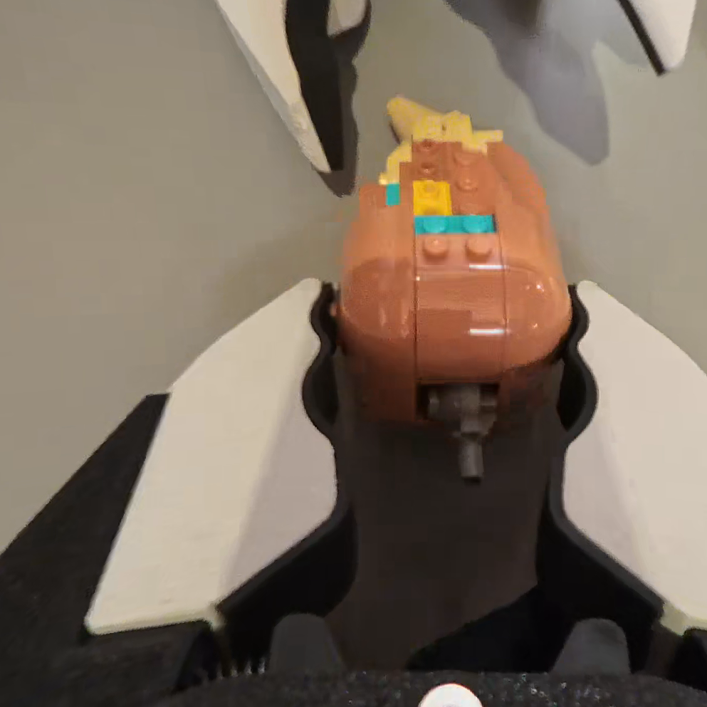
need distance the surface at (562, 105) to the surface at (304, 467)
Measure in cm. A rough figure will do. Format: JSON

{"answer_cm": 14}

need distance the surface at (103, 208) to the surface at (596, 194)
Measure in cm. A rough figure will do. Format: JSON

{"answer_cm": 15}

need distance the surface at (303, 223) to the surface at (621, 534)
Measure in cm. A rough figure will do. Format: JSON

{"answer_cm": 13}

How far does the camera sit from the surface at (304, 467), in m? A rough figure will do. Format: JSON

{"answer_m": 0.08}

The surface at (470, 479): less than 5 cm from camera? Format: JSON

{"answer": false}

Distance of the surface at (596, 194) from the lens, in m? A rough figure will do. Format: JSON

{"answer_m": 0.16}

